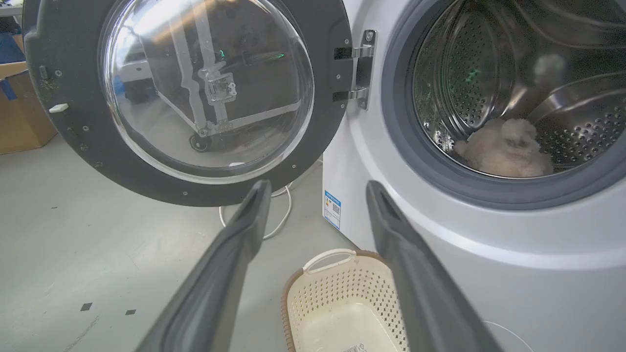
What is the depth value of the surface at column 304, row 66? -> 12.4 inches
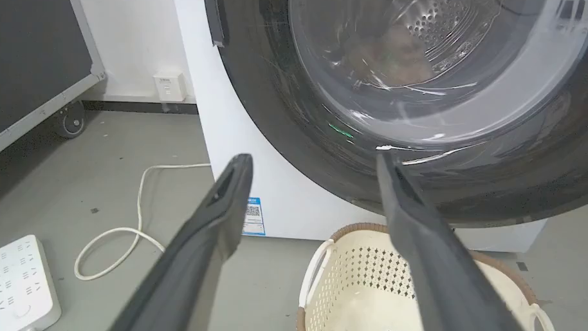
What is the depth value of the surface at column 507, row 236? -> 22.5 inches
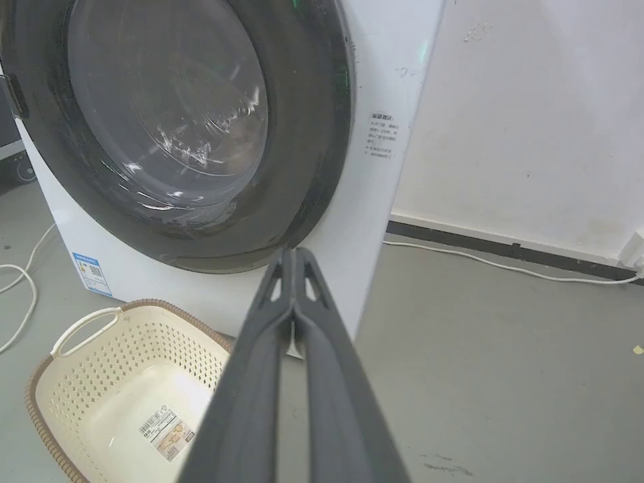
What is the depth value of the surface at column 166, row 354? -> 23.3 inches
